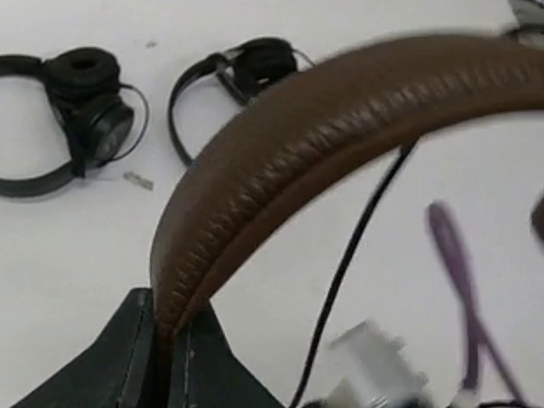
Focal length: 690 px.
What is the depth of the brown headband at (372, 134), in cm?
10.9
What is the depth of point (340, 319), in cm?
66.7
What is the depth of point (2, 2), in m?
0.71
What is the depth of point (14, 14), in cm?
70.3
